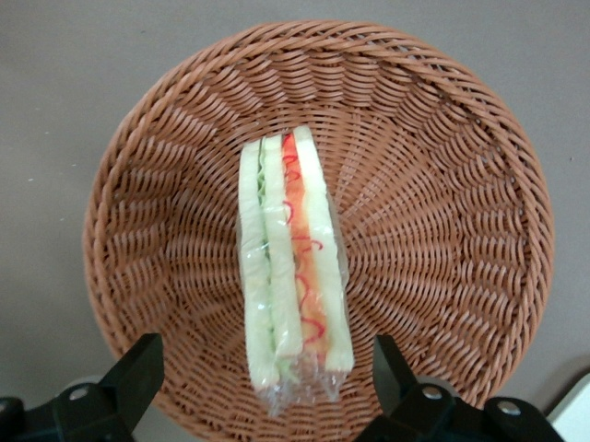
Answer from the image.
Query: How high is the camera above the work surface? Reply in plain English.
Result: The camera is at 27.3 centimeters.
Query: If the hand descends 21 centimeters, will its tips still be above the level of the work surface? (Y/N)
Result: N.
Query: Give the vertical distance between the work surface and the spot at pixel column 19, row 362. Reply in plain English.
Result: It's 0.0 centimeters up.
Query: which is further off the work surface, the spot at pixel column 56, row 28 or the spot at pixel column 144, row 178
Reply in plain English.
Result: It's the spot at pixel column 144, row 178.
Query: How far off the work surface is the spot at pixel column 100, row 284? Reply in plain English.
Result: It's 5.6 centimeters up.
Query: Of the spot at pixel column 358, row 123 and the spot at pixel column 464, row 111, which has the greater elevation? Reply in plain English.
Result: The spot at pixel column 464, row 111 is higher.
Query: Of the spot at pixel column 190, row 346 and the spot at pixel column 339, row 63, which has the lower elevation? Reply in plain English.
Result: The spot at pixel column 190, row 346 is lower.
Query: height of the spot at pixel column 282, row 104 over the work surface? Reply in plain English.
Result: Its height is 1.7 centimeters.
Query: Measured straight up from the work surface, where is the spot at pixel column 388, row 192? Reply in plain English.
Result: Its height is 1.8 centimeters.
